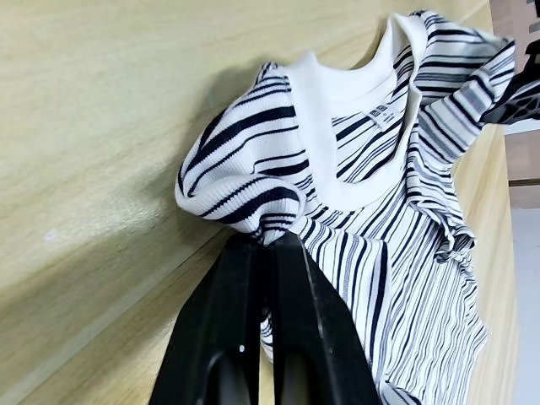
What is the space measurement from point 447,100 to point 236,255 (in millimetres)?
204

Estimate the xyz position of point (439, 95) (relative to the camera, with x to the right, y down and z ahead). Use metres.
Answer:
(0.129, -0.092, 0.194)

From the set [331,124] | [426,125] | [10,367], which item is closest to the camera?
[10,367]

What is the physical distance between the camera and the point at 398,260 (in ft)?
0.596

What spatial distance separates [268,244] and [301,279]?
1.8 centimetres

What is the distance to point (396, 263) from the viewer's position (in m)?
0.179

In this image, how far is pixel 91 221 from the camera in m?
0.062

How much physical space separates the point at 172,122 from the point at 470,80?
0.209 meters

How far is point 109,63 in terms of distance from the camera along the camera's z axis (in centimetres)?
6.6

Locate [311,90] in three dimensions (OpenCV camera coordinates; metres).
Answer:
(0.017, -0.050, 0.102)

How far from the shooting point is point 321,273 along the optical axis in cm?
6.9

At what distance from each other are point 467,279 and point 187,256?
0.341 meters

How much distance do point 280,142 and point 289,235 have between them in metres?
0.034

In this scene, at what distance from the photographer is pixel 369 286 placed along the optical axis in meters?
0.141

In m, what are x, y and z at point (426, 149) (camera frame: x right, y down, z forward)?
(0.126, -0.054, 0.207)

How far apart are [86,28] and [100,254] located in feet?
0.183

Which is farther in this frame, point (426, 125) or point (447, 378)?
point (447, 378)

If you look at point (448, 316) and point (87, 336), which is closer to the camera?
point (87, 336)

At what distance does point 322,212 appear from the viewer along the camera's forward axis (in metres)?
0.121

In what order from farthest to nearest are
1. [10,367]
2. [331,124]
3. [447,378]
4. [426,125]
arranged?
[447,378], [426,125], [331,124], [10,367]

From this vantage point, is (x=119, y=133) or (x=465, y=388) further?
(x=465, y=388)

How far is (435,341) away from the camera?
22.9 centimetres

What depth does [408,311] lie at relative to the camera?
190 millimetres
